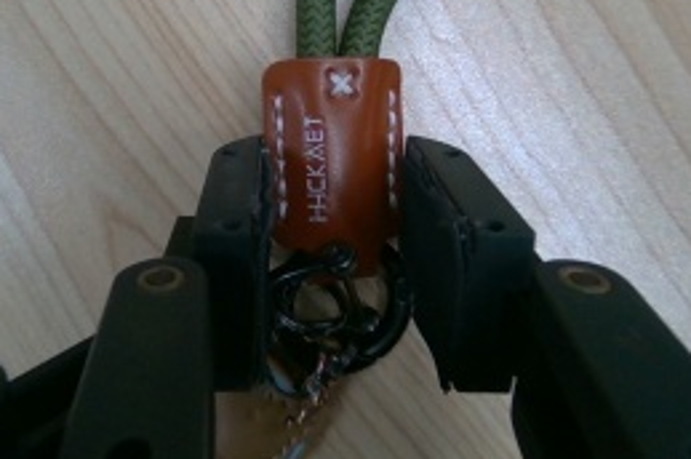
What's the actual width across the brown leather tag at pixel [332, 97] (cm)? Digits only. 1.9
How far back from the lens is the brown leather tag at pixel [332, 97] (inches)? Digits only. 3.3
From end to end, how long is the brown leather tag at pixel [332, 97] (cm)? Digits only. 2.7
